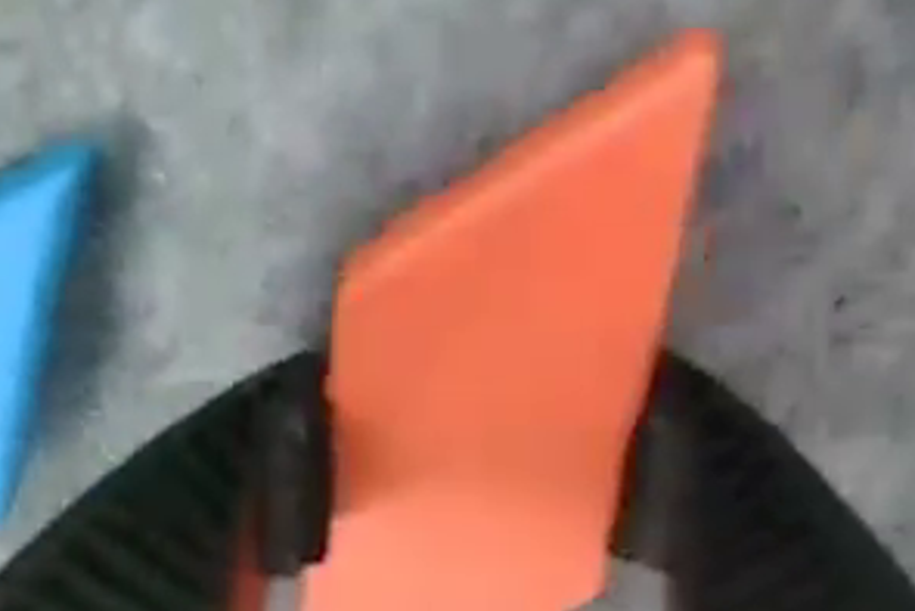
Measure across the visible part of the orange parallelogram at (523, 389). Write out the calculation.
True size ≈ 2.5 cm
Endpoints: (332, 345), (634, 415)
Size in pixels = √((634 − 332)² + (415 − 345)²) = 310 px
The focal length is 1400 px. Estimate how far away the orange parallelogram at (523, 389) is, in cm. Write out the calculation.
Depth = focal length × true size ÷ size in pixels = 1400 × 2.5 ÷ 310 = 11.3 cm
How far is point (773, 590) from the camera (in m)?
0.10
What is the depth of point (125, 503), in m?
0.10
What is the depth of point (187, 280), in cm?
11.8
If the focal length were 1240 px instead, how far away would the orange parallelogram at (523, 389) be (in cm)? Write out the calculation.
Depth = focal length × true size ÷ size in pixels = 1240 × 2.5 ÷ 310 = 10.0 cm
